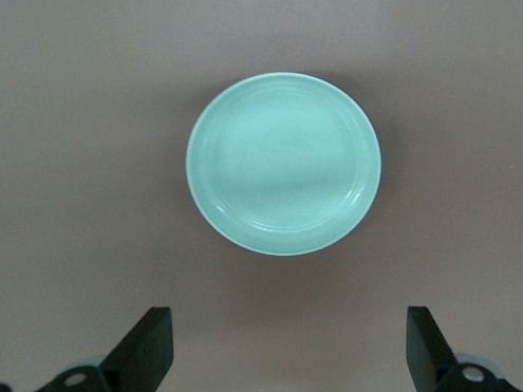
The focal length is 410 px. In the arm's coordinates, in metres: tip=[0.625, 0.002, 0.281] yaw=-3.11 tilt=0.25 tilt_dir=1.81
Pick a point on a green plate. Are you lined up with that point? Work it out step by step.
Green plate: at (283, 156)
Where the gripper would land: (291, 133)
Gap right in the image ≈ -0.009 m
Gap up in the image ≈ -0.026 m
Image right, in the arm's axes = (cos(yaw), sin(yaw)) = (cos(-3.11), sin(-3.11)) = (-1.000, -0.032)
Image up, in the arm's axes = (-sin(yaw), cos(yaw)) = (0.032, -1.000)
Move = gap right × image right + gap up × image up = -0.009 × (-1.000, -0.032) + (-0.026) × (0.032, -1.000) = (0.008, 0.026) m
New position = tip + move = (0.625, 0.002) + (0.008, 0.026) = (0.633, 0.028) m
Distance to move = √(0.008² + 0.026²) = 0.027 m
Lined up (within 0.02 m)? 0.027 ≥ 0.02, so no
